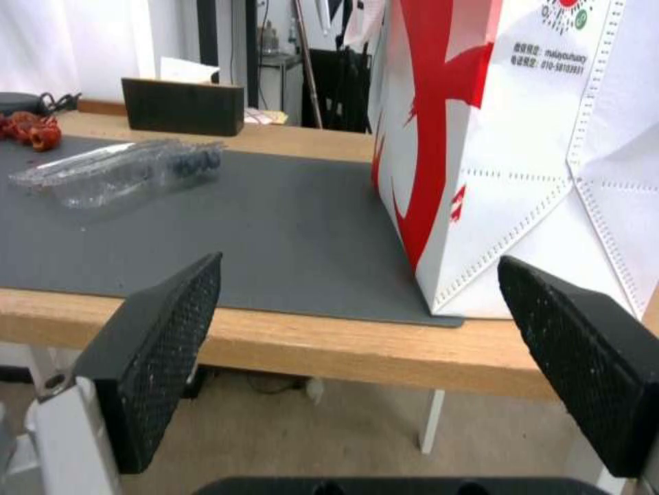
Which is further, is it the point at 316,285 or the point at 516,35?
the point at 316,285

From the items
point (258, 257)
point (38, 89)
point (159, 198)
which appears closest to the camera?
point (258, 257)

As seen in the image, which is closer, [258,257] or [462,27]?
[462,27]

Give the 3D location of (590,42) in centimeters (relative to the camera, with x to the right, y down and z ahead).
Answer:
(18.3, -11.0, 23.2)

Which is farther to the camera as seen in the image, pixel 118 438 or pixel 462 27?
pixel 462 27

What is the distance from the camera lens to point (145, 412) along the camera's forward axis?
7.4cm

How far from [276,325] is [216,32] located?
906mm

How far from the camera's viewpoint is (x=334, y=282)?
325 mm

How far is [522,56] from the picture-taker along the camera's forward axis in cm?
22.9

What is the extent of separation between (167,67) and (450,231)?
698 mm

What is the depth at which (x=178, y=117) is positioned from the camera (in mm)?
703

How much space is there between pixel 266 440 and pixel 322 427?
0.192 m

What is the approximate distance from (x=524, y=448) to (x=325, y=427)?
2.317 ft

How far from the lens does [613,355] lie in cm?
7.5

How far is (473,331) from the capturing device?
0.949 feet

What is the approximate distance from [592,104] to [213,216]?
38.3 cm

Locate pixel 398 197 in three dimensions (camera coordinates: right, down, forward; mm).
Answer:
(74, -44, 364)

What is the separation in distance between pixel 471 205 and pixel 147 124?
693 mm

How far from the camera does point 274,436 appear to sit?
1105mm

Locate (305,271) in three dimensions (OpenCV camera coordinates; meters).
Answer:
(-0.025, 0.015, 0.336)

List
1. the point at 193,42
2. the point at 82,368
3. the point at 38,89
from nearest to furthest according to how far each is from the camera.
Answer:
the point at 82,368
the point at 38,89
the point at 193,42

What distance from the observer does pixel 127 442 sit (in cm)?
6.9

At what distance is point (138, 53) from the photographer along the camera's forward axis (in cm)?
78.0
